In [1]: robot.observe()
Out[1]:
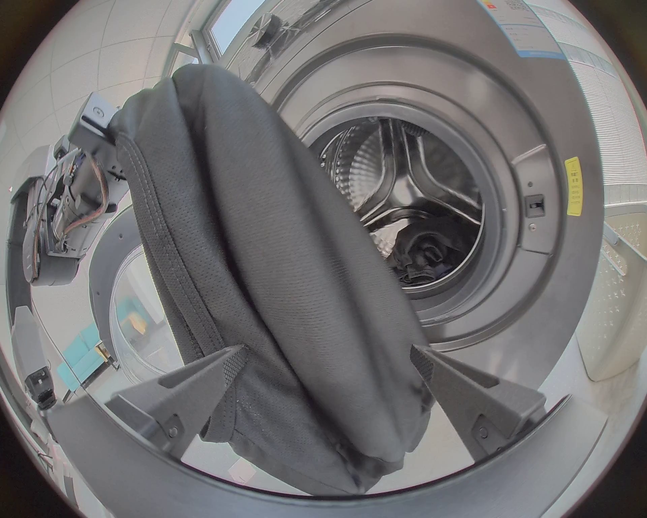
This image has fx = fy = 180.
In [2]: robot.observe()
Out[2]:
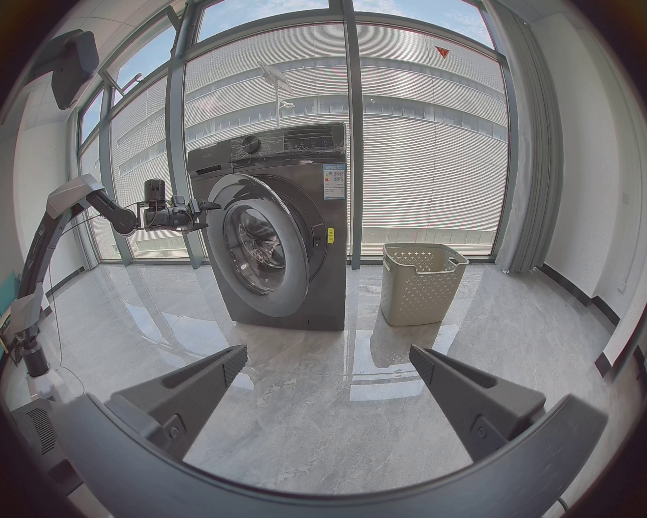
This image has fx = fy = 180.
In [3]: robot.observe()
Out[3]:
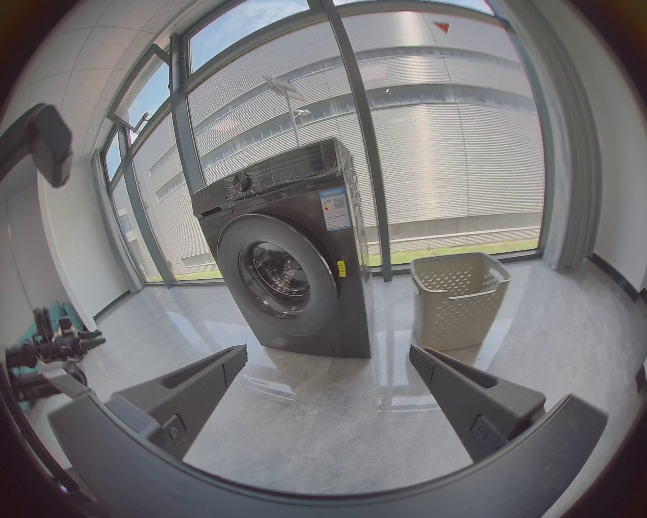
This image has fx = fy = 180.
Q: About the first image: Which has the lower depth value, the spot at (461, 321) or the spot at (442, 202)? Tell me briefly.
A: The spot at (461, 321) is closer to the camera.
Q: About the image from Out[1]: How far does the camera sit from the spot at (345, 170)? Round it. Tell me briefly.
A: That's 49cm.
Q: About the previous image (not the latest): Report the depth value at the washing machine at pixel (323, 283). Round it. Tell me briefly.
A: Roughly 67cm.
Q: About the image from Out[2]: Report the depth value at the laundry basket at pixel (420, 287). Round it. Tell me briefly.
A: Roughly 69cm from the viewpoint.
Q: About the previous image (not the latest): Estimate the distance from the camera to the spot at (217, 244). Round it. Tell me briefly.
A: It's about 62cm away.
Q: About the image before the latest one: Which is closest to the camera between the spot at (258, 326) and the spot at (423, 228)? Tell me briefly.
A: The spot at (258, 326) is nearer the lens.
